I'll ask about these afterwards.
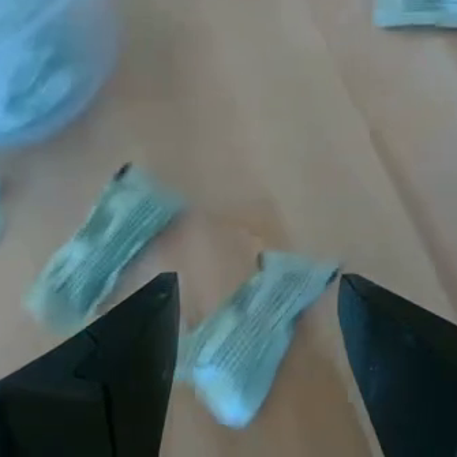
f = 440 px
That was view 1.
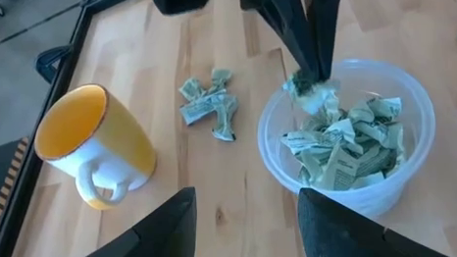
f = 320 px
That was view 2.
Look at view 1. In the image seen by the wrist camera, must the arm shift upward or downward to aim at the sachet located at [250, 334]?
down

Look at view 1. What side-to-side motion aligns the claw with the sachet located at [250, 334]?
0.1 cm left

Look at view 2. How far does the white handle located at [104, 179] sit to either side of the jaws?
12.1 cm left

